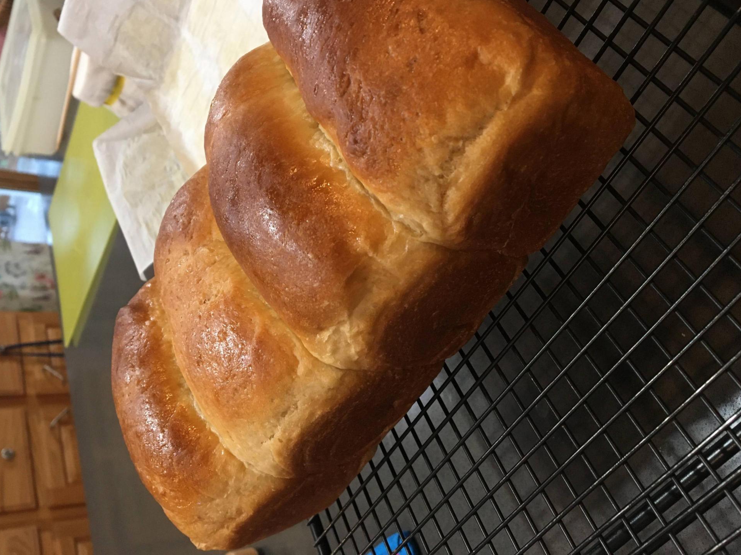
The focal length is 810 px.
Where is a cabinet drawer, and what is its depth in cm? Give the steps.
Location: (6, 460)
Edge pixels: (1, 408), (11, 511)
Span in the image = sqrt((11 - 1)^2 + (511 - 408)^2) = 103 px
True span: about 36.0 cm
Depth = focal length * true span / span in the image = 810 * 36.0 / 103 = 283.1 cm
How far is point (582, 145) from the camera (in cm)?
107.5
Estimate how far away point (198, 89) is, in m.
1.810
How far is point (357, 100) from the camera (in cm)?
107.6
